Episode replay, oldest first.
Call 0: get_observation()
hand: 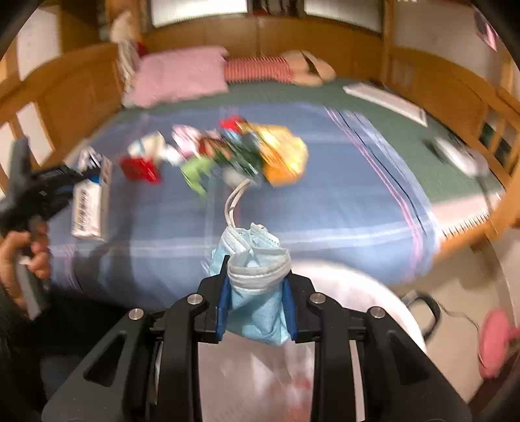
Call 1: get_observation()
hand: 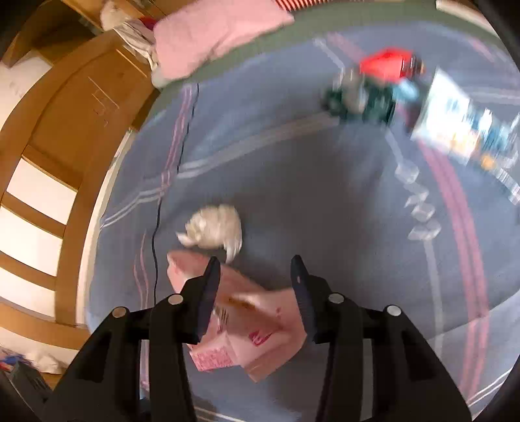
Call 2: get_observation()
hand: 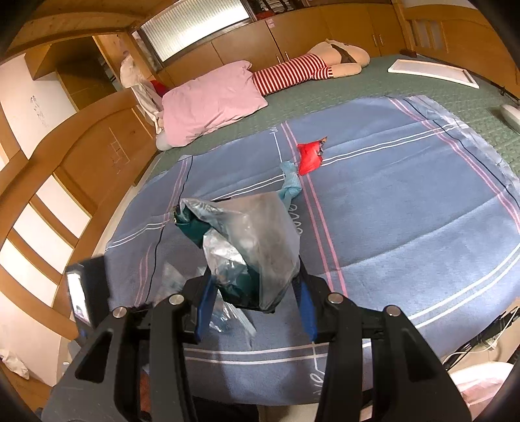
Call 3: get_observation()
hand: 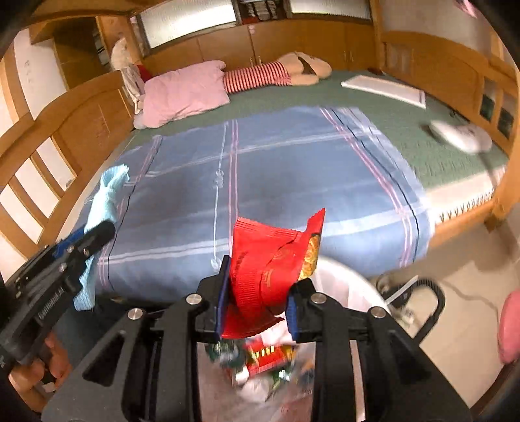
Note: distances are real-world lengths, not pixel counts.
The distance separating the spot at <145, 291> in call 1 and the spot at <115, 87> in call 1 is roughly 76.7 cm.
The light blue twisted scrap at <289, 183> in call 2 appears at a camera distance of 34.7 cm.
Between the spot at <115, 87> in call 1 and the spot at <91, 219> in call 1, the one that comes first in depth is the spot at <91, 219> in call 1.
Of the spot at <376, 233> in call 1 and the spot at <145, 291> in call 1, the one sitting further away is the spot at <145, 291> in call 1.
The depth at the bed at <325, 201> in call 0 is 34.3 cm.
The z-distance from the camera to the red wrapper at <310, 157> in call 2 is 35.4 cm.
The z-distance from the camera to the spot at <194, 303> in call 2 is 7.4 cm.
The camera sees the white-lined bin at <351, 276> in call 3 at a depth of 21.4 cm.
